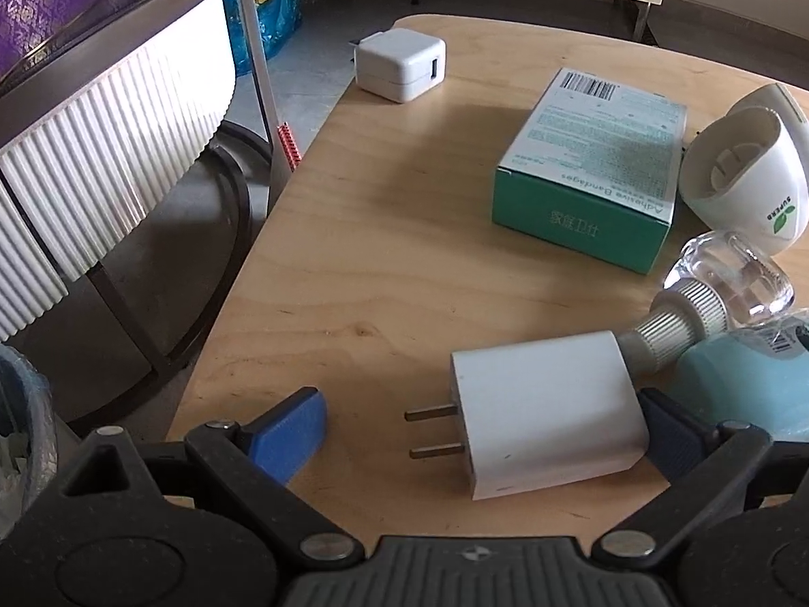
Query: Which way, rightward or leftward in the camera's view, must the white cube charger at (401, 64) be slid to knock into the white two-prong charger at (541, 419)?
[1] rightward
[2] leftward
Result: 1
Query: Would turning the camera right reduce the error in centring the green bandage box at (587, 173)?
[1] no
[2] yes
Result: 2
Query: To set a sponge in the same half of the image as the part of the ribbed cabinet at (74, 168), should the robot put it in the right or left half?
[1] left
[2] right
Result: 1
